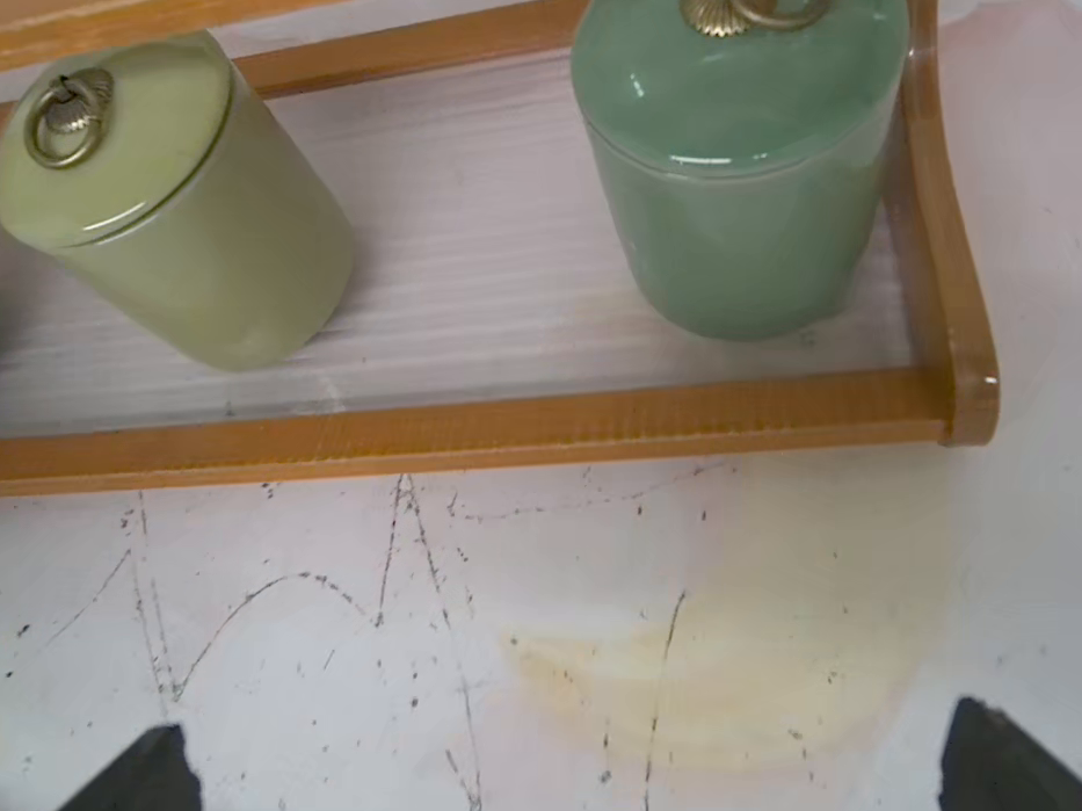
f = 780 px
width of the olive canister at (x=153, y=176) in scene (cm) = 7.3
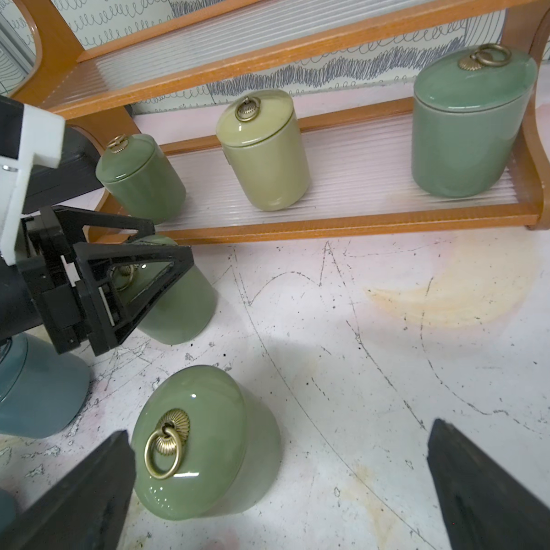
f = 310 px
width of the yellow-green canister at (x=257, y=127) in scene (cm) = 7.4
